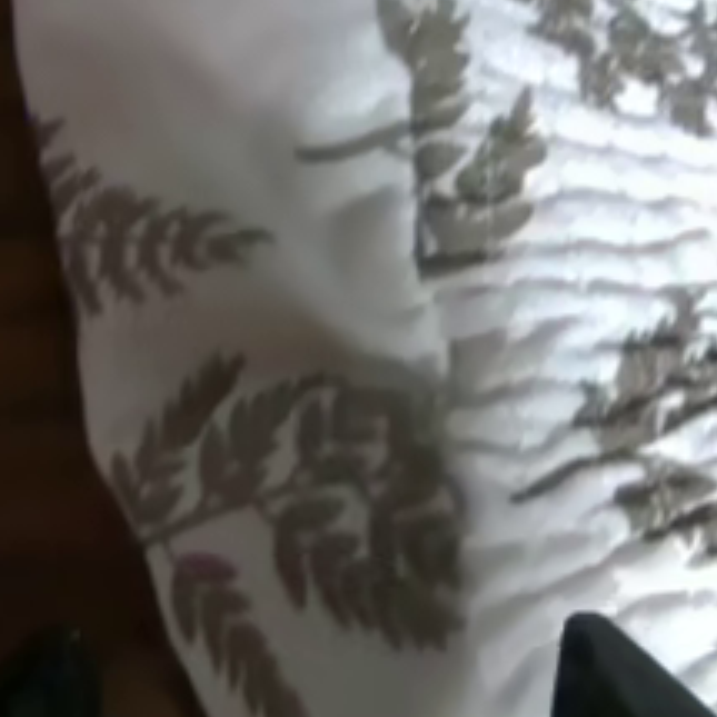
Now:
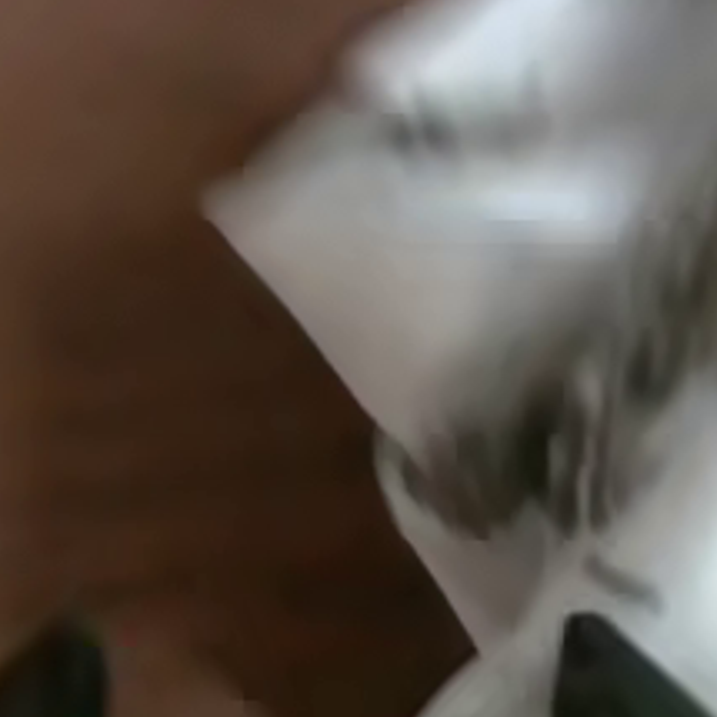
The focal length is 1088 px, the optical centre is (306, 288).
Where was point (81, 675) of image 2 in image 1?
on the gripper
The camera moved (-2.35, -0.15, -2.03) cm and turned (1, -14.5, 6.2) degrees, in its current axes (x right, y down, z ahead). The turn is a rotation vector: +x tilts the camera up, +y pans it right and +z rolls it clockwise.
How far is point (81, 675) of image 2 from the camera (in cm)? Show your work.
In image 1: it moves with the camera, so can't triangulate
Depth ≈ 8.7 cm
